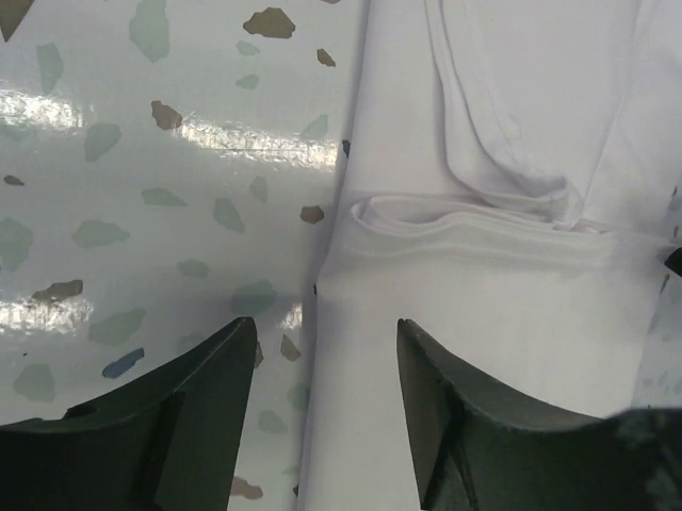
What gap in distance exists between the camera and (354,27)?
0.547 ft

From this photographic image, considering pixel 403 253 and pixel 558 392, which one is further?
pixel 558 392

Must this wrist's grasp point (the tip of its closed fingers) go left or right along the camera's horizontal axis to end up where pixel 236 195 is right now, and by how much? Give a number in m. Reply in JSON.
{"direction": "left", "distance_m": 0.035}

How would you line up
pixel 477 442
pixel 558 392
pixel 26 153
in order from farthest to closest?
1. pixel 558 392
2. pixel 26 153
3. pixel 477 442

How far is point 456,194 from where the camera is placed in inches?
7.94

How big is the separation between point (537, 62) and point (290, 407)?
0.680ft

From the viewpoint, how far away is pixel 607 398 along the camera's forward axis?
0.285m

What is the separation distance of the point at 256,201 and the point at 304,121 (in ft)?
0.123

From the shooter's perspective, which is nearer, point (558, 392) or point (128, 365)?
point (128, 365)

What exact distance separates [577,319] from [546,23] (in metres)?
0.168

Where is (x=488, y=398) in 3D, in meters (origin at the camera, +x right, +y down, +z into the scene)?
(0.027, 0.026, 0.078)

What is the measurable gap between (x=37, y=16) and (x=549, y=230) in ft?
0.768

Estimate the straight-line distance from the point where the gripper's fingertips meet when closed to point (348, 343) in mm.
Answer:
49

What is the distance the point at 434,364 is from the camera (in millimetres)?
97

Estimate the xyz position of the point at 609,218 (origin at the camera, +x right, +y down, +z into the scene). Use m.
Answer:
(0.159, -0.024, 0.250)

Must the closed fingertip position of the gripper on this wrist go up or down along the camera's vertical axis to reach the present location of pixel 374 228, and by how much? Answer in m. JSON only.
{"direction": "up", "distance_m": 0.038}

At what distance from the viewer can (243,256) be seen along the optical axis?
167 millimetres

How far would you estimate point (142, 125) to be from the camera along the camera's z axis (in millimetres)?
144

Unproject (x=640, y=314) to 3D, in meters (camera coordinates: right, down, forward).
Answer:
(0.202, 0.038, 0.283)

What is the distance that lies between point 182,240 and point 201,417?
0.084 meters

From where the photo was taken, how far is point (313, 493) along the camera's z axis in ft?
0.665

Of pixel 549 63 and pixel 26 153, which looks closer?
pixel 26 153

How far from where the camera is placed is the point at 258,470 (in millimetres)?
188

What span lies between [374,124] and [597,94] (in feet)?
0.459

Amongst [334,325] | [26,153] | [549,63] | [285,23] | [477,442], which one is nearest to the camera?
[477,442]

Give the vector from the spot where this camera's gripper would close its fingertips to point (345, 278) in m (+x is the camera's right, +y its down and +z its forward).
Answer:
(0.007, -0.016, 0.039)

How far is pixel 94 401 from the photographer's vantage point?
77 mm
